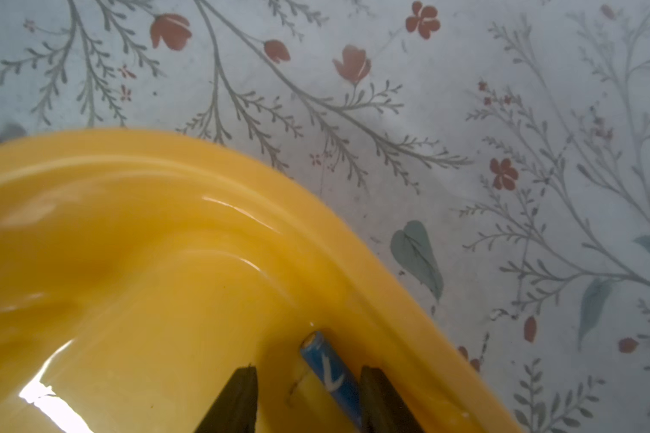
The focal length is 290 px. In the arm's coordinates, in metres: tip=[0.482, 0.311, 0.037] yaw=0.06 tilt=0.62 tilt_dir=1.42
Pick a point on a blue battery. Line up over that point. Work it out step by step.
Blue battery: at (323, 360)
Where the gripper would land: (304, 374)
Offset right in the image ≈ 0.006 m
Offset up in the image ≈ 0.006 m
Image right, in the arm's axes = (cos(yaw), sin(yaw)) = (cos(0.06), sin(0.06)) = (0.998, 0.060)
Image up, in the arm's axes = (-sin(yaw), cos(yaw)) = (-0.060, 0.998)
Move = offset right × image right + offset up × image up = 0.006 × (0.998, 0.060) + 0.006 × (-0.060, 0.998) = (0.006, 0.006) m
Target = tip + move = (0.482, 0.311) + (0.006, 0.006) = (0.488, 0.317) m
Length of the move = √(0.006² + 0.006²) = 0.008 m
Lined up already (within 0.02 m)? 0.008 < 0.02, so yes
